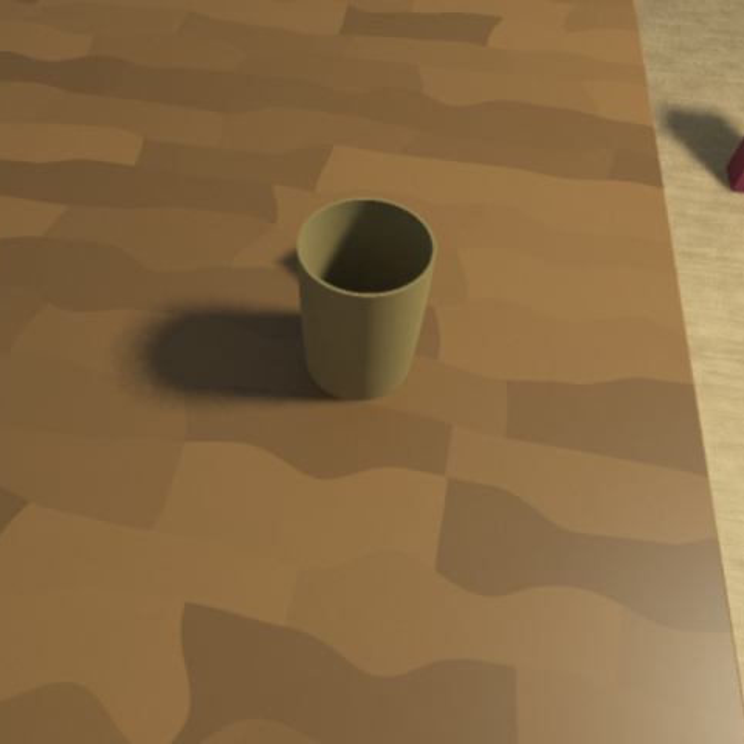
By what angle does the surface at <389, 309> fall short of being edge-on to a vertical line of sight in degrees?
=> 0°
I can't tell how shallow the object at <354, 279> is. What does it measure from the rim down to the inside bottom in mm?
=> 87 mm
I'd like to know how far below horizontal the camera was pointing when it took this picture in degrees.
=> 55°
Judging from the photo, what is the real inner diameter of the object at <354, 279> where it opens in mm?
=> 62 mm
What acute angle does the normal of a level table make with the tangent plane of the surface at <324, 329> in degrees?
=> 1°
